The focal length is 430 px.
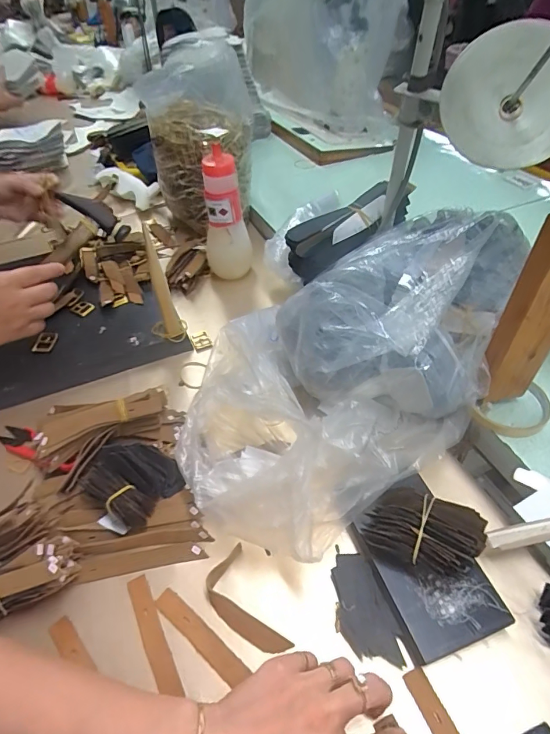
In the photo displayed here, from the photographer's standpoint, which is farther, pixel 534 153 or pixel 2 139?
pixel 2 139

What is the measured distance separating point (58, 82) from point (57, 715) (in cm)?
156.1

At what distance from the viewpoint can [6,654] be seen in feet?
0.894

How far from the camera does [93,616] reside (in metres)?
0.360

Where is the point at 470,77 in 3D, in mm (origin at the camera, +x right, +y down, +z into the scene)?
(170, -253, 374)

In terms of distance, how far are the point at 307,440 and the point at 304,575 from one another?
0.130 meters

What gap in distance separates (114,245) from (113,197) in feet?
0.772

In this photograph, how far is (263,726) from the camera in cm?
25.6

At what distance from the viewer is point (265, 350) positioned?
523 mm

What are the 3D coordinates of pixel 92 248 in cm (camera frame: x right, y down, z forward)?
(-29.0, -18.9, 68.1)

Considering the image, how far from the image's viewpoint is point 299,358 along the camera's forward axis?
0.447 metres

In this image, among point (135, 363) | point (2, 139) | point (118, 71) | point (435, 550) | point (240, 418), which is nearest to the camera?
point (435, 550)

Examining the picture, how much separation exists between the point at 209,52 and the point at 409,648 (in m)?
0.836

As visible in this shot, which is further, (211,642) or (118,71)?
(118,71)

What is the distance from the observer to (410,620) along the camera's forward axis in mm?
326

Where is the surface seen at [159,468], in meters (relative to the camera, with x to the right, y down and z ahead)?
(-0.111, 0.098, 0.413)

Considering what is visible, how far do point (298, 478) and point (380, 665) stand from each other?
15.0 cm

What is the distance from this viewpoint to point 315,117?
936mm

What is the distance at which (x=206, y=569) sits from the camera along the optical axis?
37.6 centimetres

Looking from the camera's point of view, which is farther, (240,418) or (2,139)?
(2,139)

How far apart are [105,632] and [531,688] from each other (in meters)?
0.331

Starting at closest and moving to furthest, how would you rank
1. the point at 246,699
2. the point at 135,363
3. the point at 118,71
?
the point at 246,699, the point at 135,363, the point at 118,71

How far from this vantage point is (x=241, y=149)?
2.119ft
